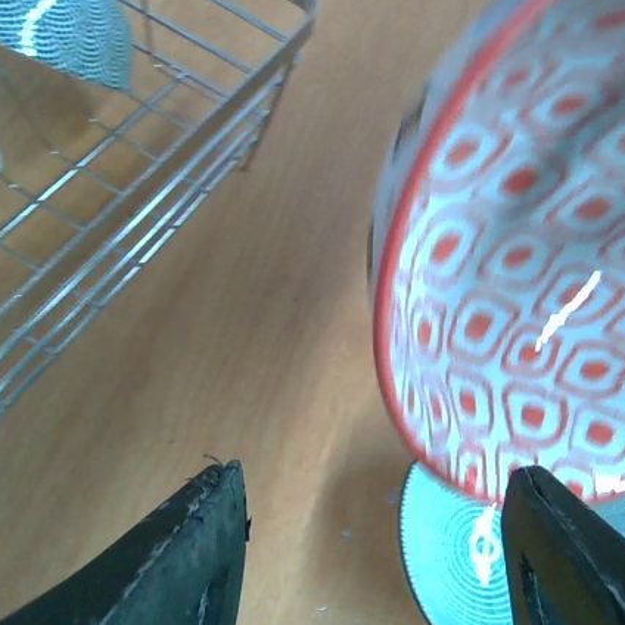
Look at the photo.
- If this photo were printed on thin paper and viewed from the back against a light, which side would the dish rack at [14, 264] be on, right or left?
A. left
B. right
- B. right
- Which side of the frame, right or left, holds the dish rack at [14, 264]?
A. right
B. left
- B. left
